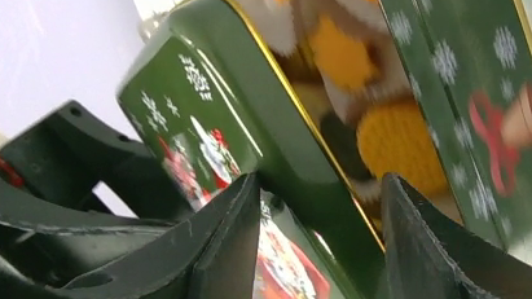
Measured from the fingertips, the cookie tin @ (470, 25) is 7.0 centimeters away.
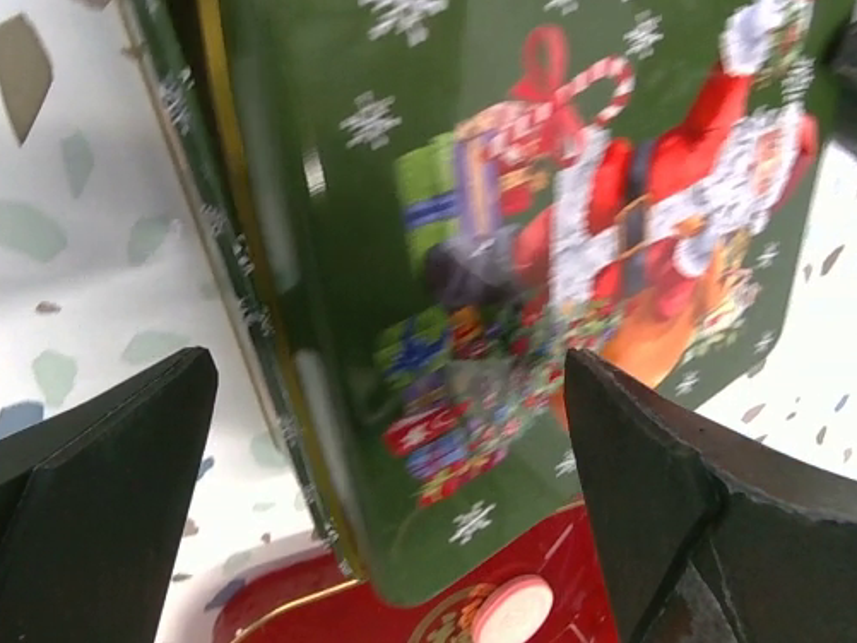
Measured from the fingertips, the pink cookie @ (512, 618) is 23.2 centimeters away.
